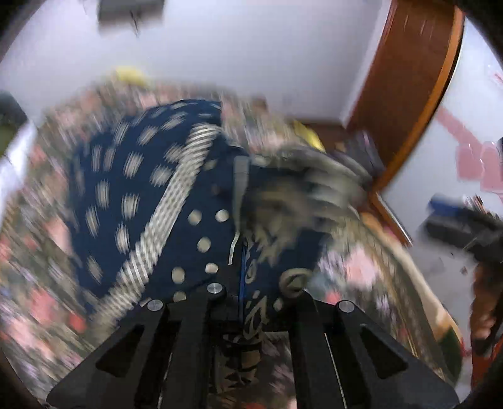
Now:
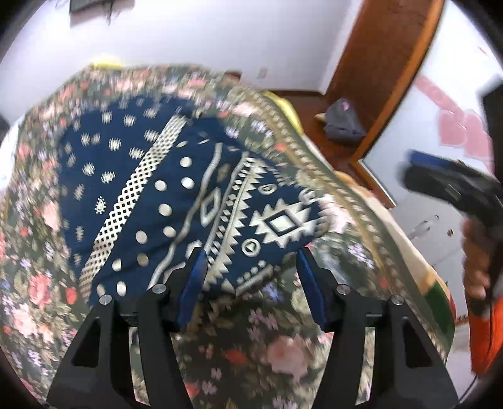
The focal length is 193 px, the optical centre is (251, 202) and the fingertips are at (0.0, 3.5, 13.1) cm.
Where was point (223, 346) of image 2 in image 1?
[244, 398]
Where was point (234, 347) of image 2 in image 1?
[255, 400]
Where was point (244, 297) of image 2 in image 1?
[270, 353]
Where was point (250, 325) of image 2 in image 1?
[273, 379]
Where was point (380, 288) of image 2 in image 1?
[400, 338]
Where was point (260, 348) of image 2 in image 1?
[282, 399]
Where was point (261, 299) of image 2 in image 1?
[286, 355]
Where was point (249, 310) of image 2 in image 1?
[273, 366]
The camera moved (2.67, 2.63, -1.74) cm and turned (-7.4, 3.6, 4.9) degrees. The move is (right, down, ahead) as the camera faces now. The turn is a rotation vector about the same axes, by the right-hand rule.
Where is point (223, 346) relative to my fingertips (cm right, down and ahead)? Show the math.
Same point in image 1: (244, 398)
Lens distortion: too large to triangulate
Depth ≈ 14.5 cm
Right of the camera ≈ -2.7 cm
Down from the camera ≈ 13.7 cm
From the fingertips = (right, down, depth) - fingertips = (-2.7, 13.7, 14.5) - (0.0, 3.5, 13.1) = (-2.7, 10.2, 1.4) cm
Is that point where the fingertips would close? no
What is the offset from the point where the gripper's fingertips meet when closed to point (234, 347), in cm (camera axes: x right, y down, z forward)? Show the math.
Same point in image 1: (255, 400)
Lens distortion: too large to triangulate
Depth ≈ 14.5 cm
Right of the camera ≈ -1.6 cm
Down from the camera ≈ 13.8 cm
From the fingertips = (right, down, depth) - fingertips = (-1.6, 13.8, 14.5) - (0.0, 3.5, 13.1) = (-1.6, 10.3, 1.4) cm
Is that point where the fingertips would close? no
